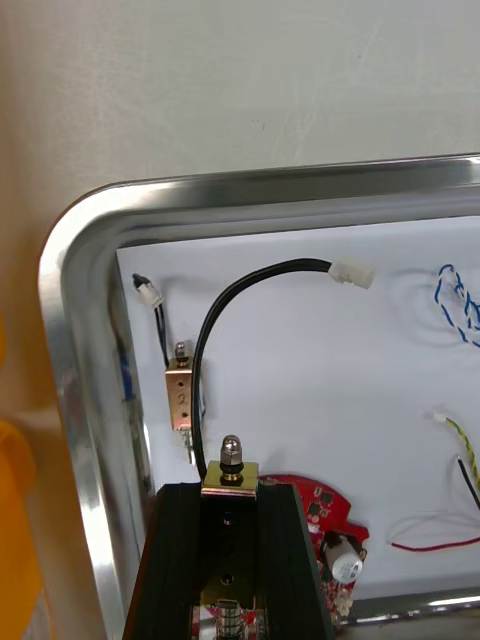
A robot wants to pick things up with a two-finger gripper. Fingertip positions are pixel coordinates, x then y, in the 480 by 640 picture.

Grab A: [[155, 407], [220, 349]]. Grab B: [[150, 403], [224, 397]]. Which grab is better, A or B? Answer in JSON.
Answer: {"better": "B", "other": "slips"}

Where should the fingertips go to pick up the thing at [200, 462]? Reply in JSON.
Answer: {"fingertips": [[148, 402], [223, 399]]}

